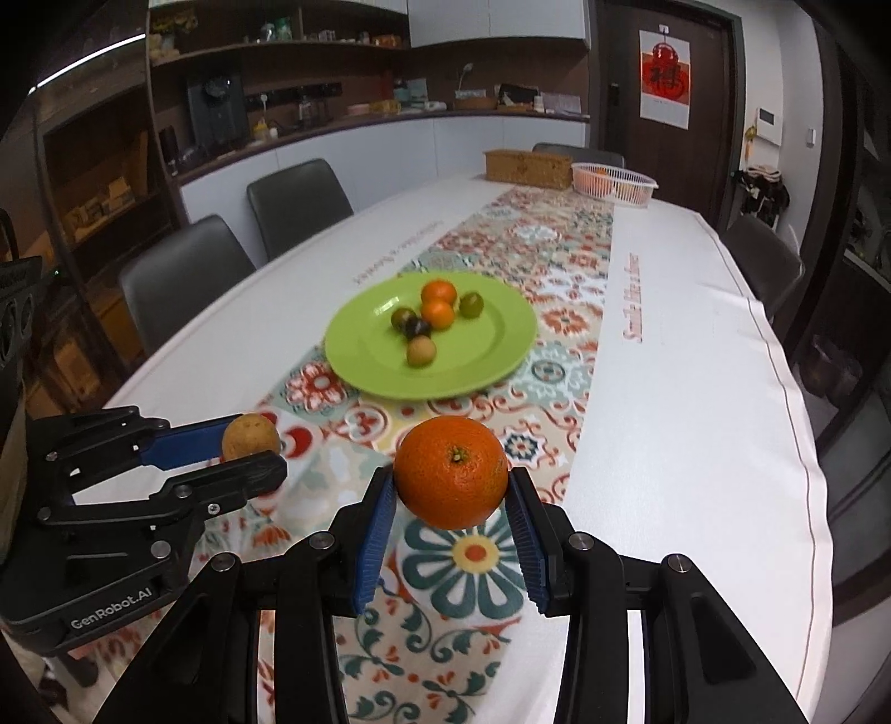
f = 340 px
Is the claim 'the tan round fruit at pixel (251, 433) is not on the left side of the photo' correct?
no
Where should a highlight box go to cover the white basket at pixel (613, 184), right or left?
right
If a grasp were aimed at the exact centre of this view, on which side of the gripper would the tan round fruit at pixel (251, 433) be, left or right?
left
